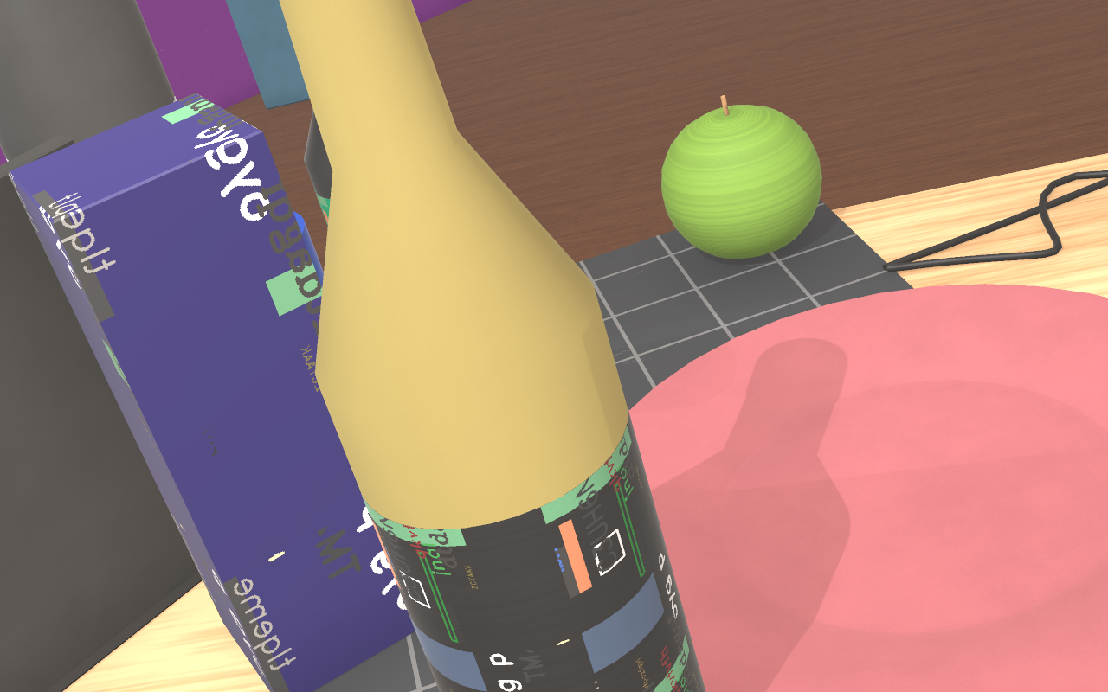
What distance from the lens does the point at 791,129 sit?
2.424 ft

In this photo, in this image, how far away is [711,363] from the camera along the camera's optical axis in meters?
0.659

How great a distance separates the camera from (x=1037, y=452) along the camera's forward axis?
1.861ft

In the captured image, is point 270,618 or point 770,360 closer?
point 270,618

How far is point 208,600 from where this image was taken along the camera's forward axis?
63.2 centimetres

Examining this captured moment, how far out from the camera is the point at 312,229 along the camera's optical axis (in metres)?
3.113

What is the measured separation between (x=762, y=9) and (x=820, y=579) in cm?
321.3

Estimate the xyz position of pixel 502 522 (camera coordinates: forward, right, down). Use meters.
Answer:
(0.366, -0.013, 0.044)

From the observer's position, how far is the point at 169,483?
0.525 m

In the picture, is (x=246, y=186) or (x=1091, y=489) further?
(x=1091, y=489)

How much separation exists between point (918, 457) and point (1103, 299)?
0.115 metres

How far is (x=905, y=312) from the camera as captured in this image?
0.658 metres

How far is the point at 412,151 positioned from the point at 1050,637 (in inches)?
10.78

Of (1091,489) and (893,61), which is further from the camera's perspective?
(893,61)

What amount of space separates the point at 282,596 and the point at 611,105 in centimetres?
283.0

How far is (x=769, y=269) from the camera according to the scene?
0.756 meters

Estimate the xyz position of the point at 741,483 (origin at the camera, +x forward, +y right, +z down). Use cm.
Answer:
(59.9, 7.7, 5.6)
